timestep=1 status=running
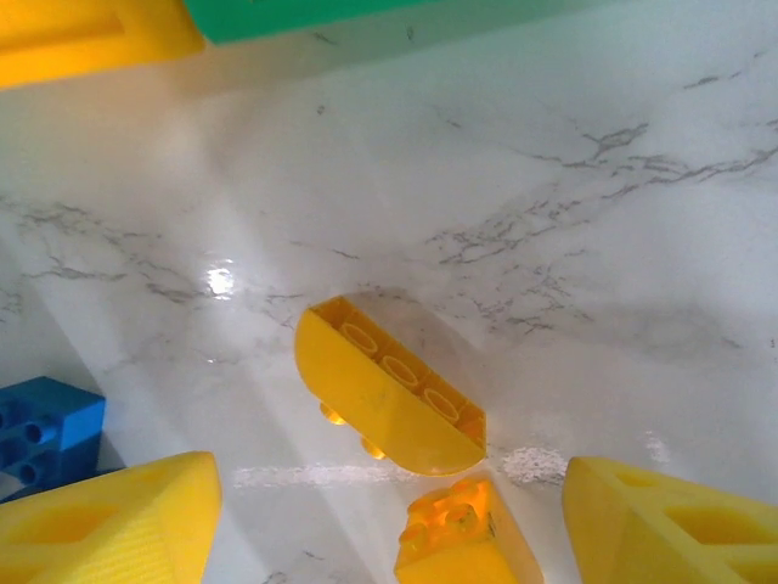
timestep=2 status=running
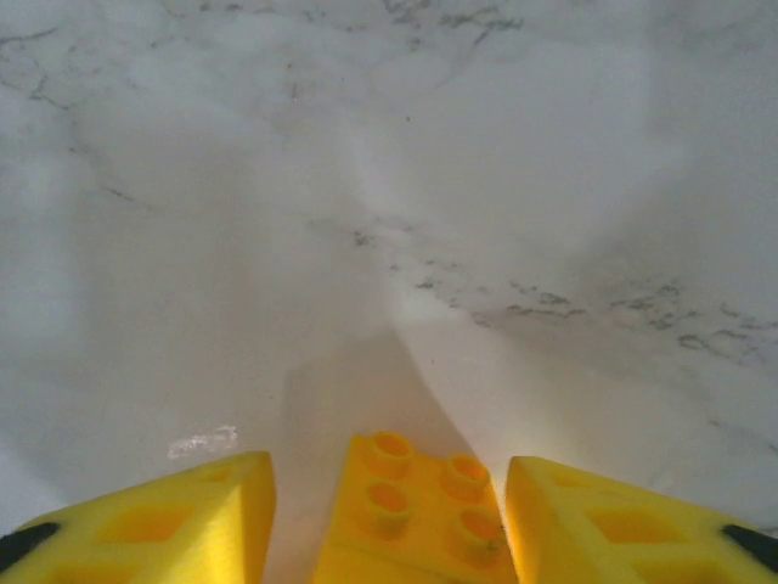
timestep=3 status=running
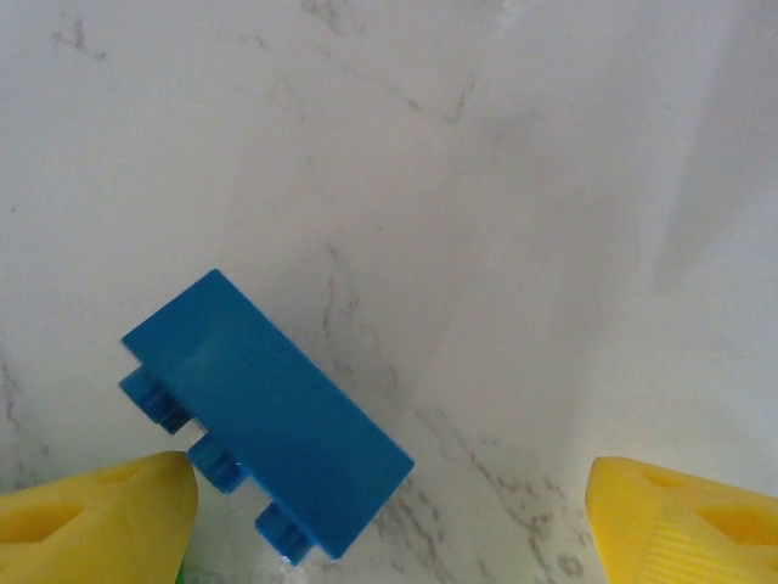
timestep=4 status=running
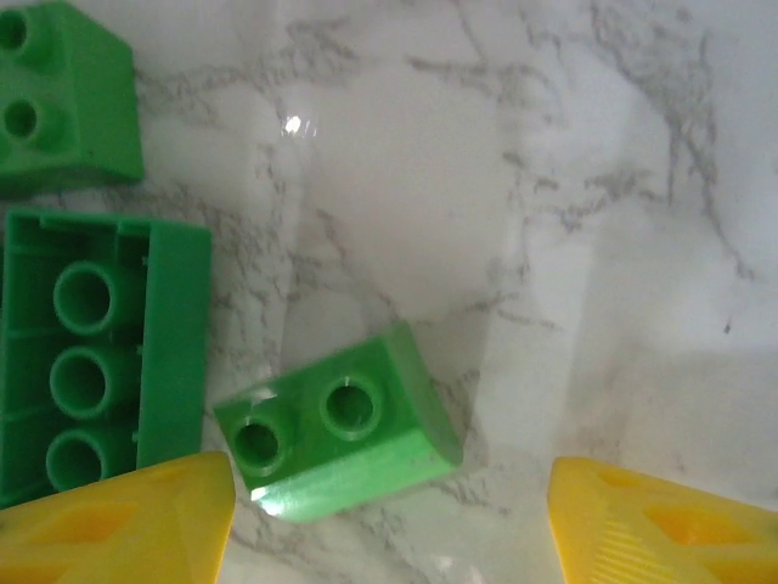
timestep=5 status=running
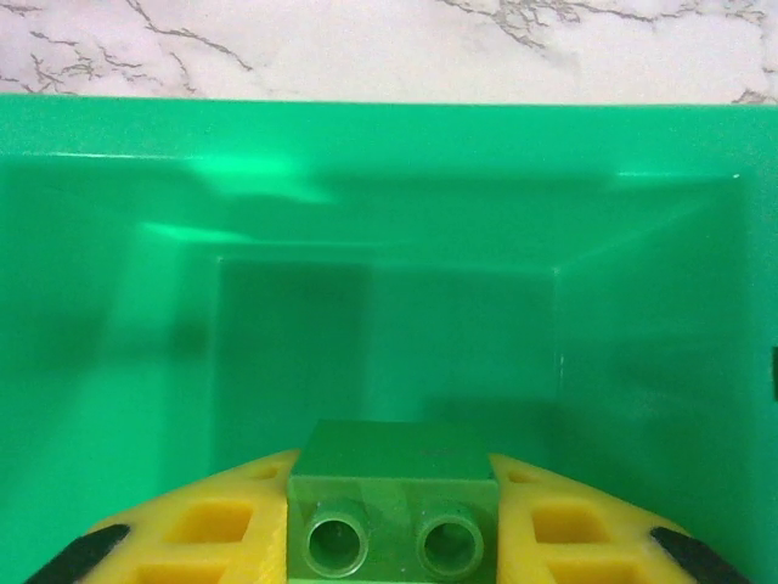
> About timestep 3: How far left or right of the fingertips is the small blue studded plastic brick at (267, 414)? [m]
Roughly 0.020 m left for the small blue studded plastic brick at (267, 414).
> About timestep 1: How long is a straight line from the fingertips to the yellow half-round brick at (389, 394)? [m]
About 0.039 m straight-line.
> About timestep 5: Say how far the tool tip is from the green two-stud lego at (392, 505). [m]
0.024 m in a straight line.
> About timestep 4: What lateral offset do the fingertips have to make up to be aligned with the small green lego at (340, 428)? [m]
Should be 0.008 m left.
